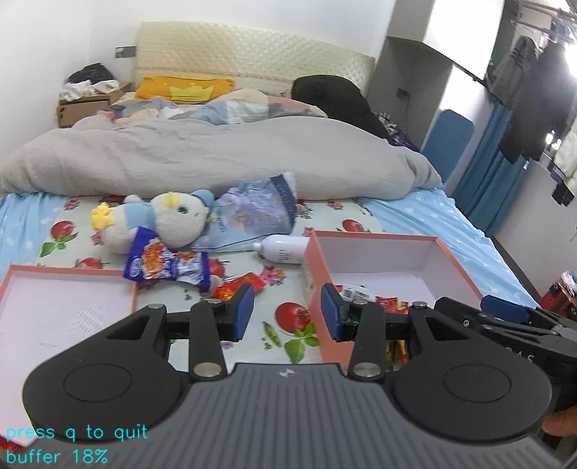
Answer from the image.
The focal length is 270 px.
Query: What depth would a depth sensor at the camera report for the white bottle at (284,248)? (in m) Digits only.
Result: 0.562
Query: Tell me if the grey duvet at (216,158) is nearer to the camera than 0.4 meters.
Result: no
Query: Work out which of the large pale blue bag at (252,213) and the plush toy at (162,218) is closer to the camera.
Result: plush toy
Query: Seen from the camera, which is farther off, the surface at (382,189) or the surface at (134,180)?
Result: surface at (382,189)
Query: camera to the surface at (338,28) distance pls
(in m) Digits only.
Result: 1.674
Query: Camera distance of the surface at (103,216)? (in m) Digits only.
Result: 0.436
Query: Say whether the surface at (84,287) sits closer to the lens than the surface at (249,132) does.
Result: yes
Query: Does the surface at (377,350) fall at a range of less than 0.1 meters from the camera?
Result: yes
